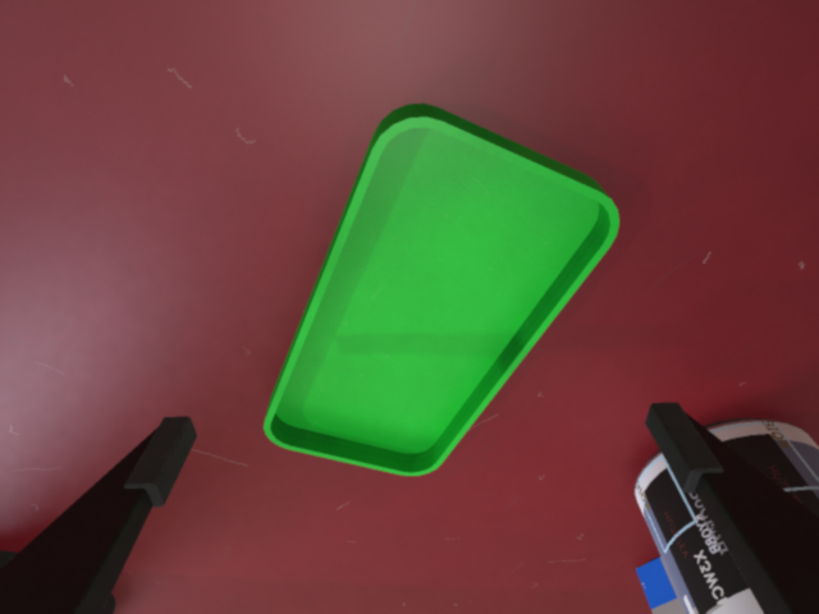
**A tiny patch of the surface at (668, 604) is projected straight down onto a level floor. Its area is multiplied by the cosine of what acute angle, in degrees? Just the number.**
90

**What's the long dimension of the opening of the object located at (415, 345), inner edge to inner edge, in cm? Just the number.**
11.3

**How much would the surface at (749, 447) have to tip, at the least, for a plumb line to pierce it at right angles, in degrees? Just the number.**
90

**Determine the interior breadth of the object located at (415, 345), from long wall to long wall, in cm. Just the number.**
5.8

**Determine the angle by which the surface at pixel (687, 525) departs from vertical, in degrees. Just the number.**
0

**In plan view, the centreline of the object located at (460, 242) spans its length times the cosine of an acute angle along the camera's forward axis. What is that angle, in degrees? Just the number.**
26

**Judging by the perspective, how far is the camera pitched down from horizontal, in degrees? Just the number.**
53

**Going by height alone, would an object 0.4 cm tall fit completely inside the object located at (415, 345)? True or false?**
true

